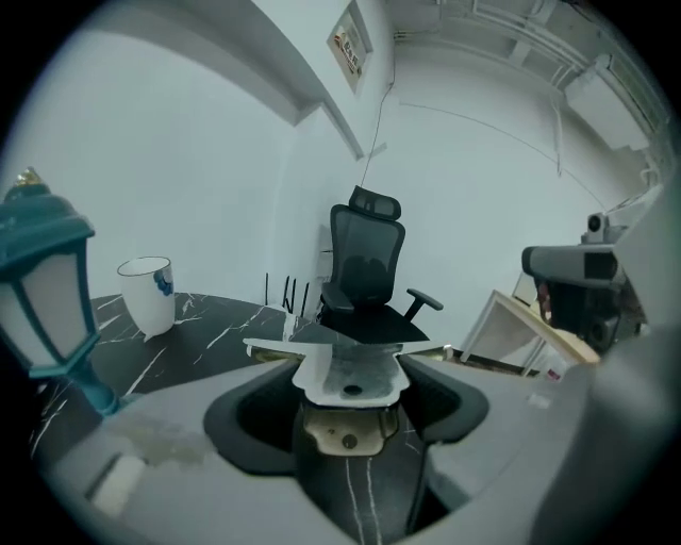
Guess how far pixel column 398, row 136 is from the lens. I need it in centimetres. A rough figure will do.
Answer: 101
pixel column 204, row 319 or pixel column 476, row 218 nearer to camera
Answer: pixel column 204, row 319
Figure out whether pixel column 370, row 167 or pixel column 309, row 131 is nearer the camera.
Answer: pixel column 309, row 131
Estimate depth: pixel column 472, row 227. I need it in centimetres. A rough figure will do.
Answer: 103
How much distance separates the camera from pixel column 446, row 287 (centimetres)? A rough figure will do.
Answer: 121
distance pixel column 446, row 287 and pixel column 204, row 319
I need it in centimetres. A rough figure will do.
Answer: 148
